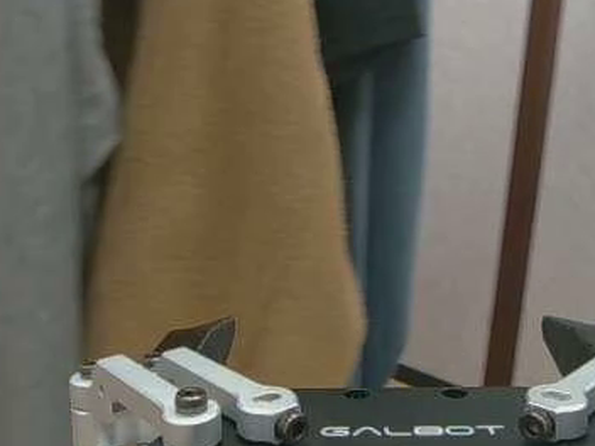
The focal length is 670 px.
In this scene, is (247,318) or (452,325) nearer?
(247,318)

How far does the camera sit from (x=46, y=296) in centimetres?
35.3

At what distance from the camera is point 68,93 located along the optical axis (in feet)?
1.120

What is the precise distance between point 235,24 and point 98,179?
0.116 metres

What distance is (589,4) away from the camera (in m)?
1.576

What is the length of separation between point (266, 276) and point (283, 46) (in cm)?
13.0

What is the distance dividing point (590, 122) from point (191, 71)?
1.500 metres

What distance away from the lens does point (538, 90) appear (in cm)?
102.7

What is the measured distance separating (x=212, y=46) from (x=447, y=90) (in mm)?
1582

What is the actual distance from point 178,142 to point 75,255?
3.16 inches

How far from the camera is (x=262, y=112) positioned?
1.216 ft

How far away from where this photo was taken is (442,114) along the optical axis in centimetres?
185.8

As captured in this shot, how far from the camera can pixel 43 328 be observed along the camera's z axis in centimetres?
35.5

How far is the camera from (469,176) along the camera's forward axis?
6.078ft

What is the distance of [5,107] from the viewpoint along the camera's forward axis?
1.094 ft

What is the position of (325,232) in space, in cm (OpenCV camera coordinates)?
(1.6, 0.5, 38.6)

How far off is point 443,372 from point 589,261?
0.560 meters

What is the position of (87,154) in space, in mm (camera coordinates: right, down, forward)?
(-112, -37, 367)

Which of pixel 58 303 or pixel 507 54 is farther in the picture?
pixel 507 54

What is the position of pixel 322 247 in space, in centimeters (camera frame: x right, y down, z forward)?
(1.5, 1.4, 38.6)
